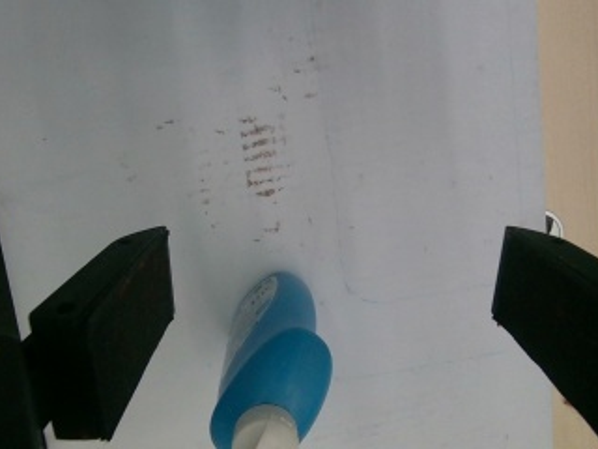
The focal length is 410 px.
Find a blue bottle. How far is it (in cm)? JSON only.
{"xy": [277, 365], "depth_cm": 22.0}
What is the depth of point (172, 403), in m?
0.390
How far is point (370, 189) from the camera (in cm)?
37.9
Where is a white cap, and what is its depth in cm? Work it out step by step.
Position in the image: (266, 431)
Edges: (236, 426), (296, 426)
Span in pixels = 296 − 236 = 60 px
Physical span ≈ 2.9 cm
Depth = focal length × physical span ÷ span in pixels = 410 × 2.9 ÷ 60 = 19.8 cm
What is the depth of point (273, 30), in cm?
35.5
